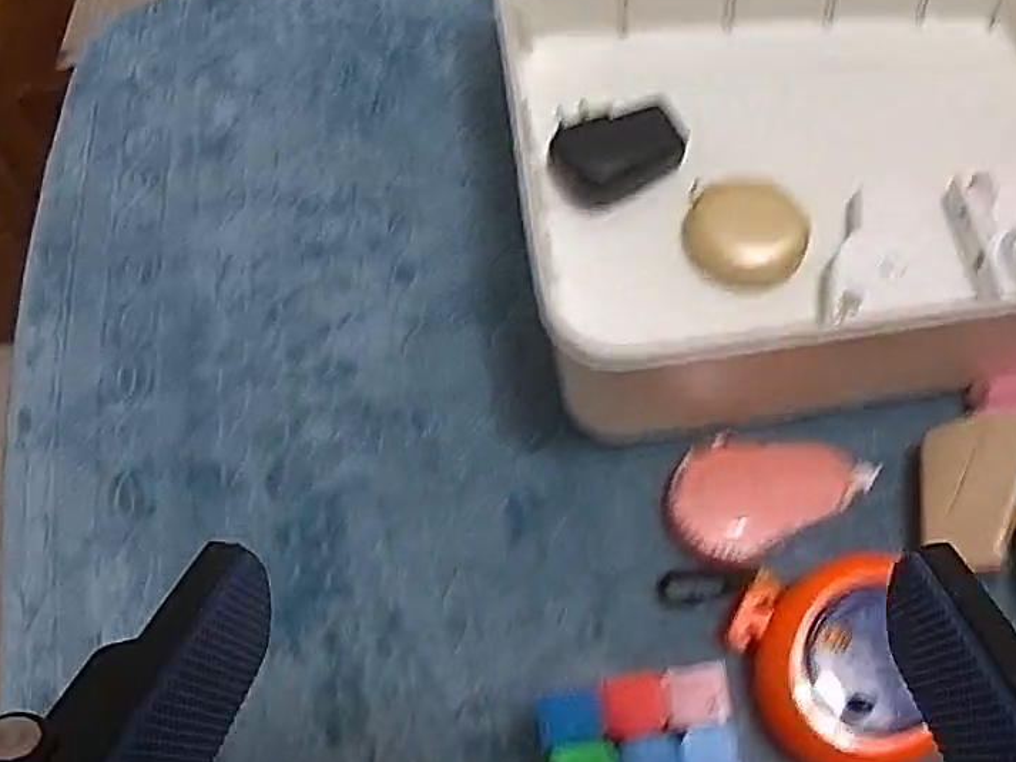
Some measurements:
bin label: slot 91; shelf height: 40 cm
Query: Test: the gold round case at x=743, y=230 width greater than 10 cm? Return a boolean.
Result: False
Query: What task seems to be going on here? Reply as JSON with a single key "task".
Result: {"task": "sorting small objects into a white bin"}
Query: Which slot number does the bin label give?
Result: The bin label gives slot 91.
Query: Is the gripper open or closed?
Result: It is open.
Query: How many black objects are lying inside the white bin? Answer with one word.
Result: One
